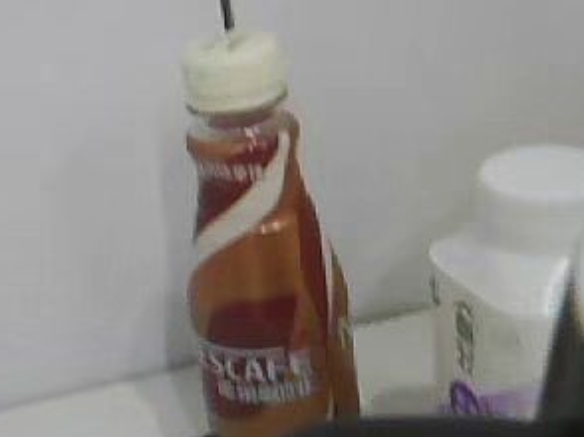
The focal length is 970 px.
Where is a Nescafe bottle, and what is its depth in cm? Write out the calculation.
Position in the image: (267, 296)
Endpoints: (195, 257), (322, 236)
Apparent size = √((322 - 195)² + (257 - 236)²) = 129 px
Physical size ≈ 4.3 cm
Depth = focal length · physical size / apparent size = 970 · 4.3 / 129 = 32.3 cm
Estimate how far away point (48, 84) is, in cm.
37.0
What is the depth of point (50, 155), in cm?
38.1
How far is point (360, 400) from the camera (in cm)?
36.0
